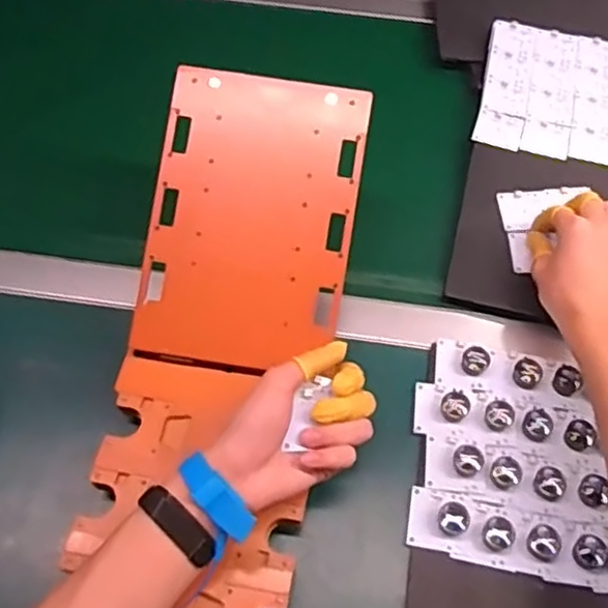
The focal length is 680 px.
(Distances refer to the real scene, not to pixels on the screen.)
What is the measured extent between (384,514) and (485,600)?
0.092 metres

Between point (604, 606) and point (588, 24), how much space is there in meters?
0.633

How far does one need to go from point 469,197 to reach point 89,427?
408mm

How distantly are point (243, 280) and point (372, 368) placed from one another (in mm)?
138

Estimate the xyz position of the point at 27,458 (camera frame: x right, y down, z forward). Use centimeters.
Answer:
(-21.6, 12.0, 53.9)

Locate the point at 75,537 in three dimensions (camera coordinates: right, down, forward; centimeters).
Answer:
(-15.9, 16.2, 48.2)

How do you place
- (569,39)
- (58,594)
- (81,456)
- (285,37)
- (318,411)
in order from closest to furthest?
(58,594) → (318,411) → (81,456) → (569,39) → (285,37)

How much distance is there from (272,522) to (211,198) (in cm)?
25.3

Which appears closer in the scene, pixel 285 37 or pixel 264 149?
pixel 264 149

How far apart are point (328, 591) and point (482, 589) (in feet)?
0.365

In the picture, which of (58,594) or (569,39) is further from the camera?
(569,39)

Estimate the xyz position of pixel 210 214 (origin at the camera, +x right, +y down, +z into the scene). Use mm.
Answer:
(-75, -72, 547)

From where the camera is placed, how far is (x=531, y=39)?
0.748m

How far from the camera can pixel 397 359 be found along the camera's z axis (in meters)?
0.589

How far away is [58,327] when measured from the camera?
1.973 feet

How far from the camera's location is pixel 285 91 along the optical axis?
54.9 cm

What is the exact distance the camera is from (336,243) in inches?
21.17

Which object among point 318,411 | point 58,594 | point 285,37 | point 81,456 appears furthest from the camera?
point 285,37

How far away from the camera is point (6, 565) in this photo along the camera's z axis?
50.4 cm

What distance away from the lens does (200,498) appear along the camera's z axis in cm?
44.2

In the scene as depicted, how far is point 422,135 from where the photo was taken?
715 millimetres

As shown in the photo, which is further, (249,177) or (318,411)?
(249,177)

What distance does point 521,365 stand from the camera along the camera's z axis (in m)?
0.571
